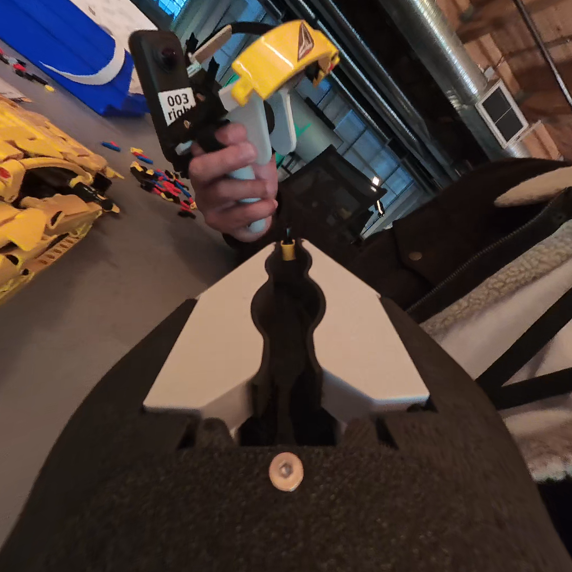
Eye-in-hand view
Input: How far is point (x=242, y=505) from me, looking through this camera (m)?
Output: Roughly 0.05 metres.
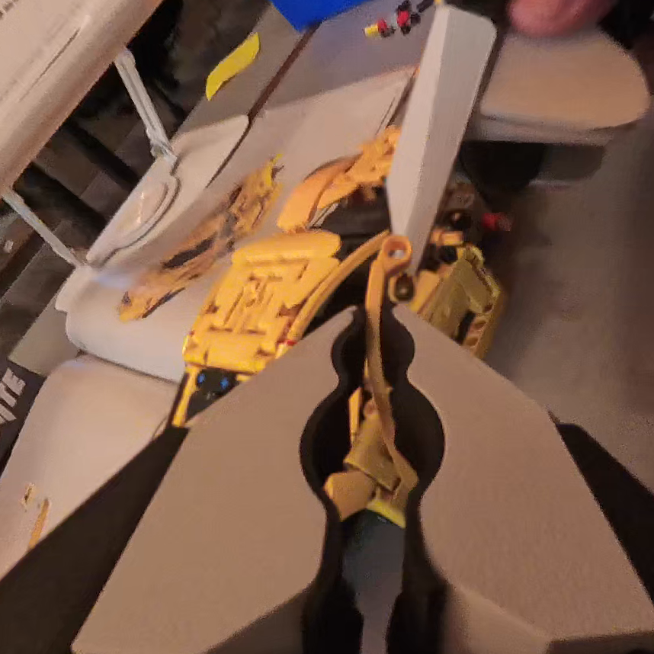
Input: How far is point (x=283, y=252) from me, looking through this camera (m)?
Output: Roughly 0.24 metres.
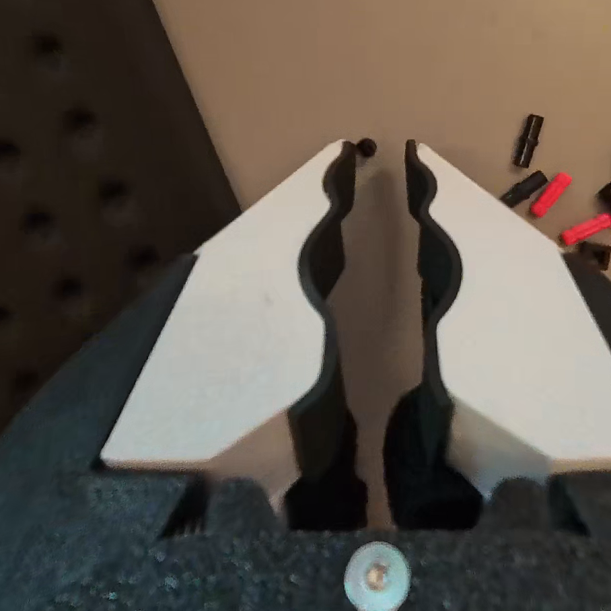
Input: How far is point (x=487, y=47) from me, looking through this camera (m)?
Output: Roughly 0.15 metres.
